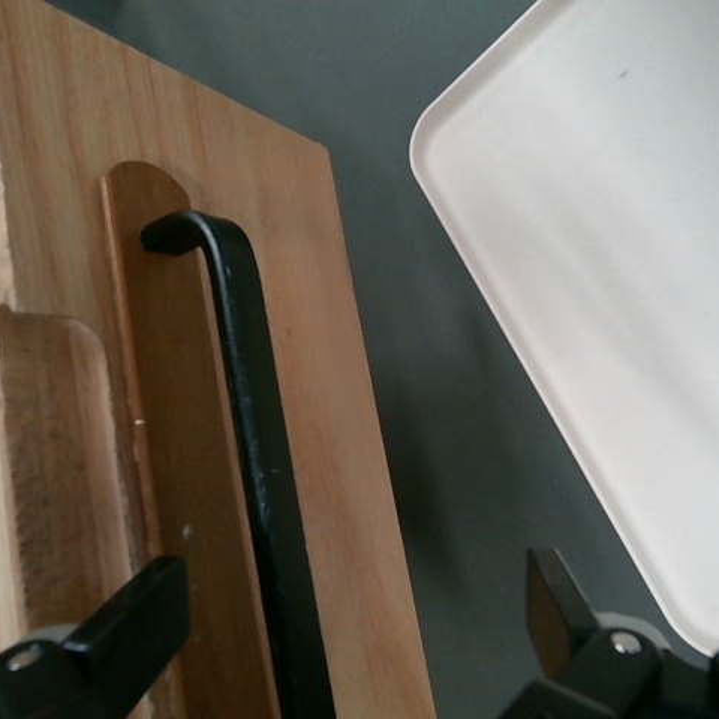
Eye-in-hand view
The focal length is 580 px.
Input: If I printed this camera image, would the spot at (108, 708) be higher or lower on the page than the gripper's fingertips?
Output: lower
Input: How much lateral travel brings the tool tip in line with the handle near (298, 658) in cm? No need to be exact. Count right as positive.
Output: -1
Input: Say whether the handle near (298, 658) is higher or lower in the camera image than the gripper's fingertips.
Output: lower
